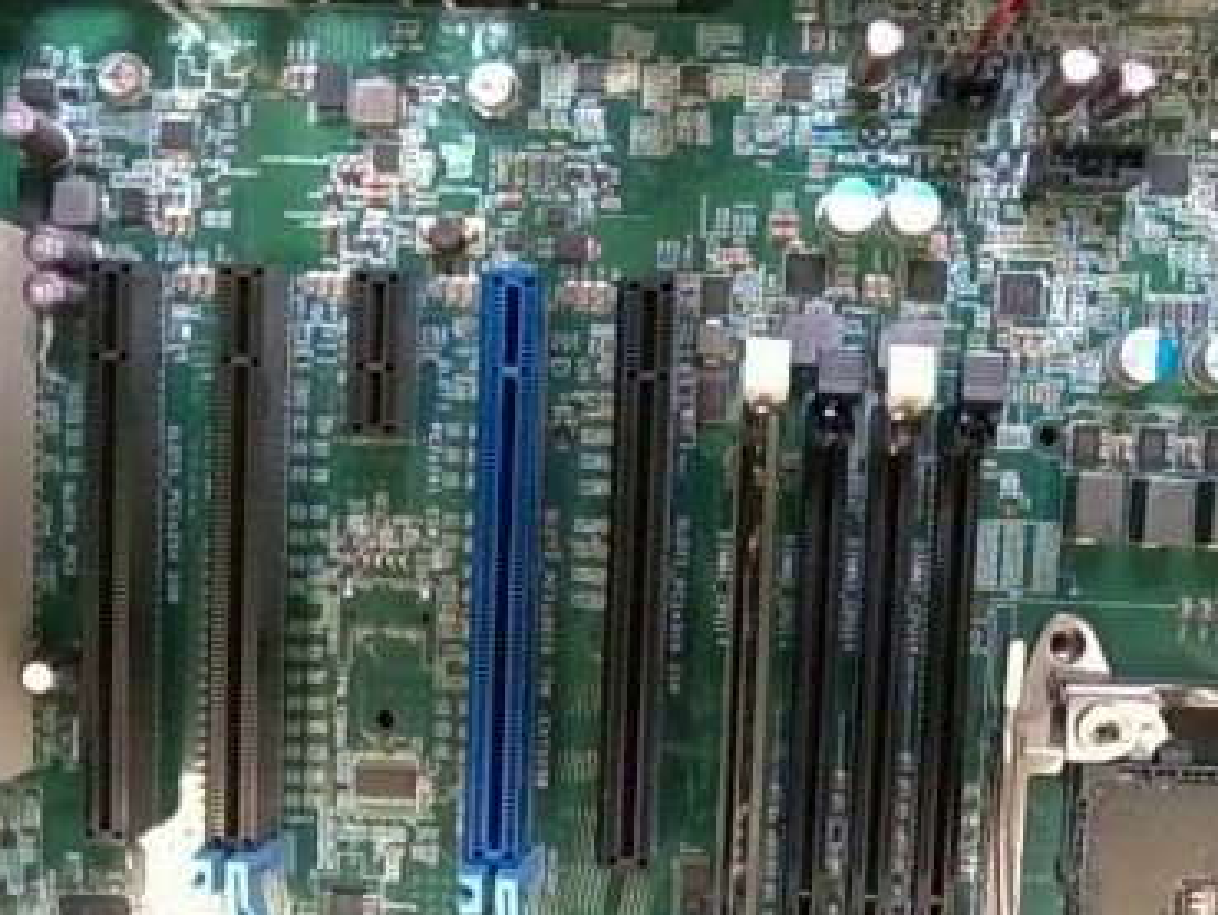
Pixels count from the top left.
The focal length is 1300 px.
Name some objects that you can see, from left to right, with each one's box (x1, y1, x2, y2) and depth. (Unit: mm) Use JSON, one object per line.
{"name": "black expansion slot", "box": [79, 264, 165, 842], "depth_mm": 194}
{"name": "black expansion slot", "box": [205, 264, 287, 842], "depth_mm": 195}
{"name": "black expansion slot", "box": [347, 268, 419, 443], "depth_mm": 194}
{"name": "black expansion slot", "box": [601, 274, 677, 865], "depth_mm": 197}

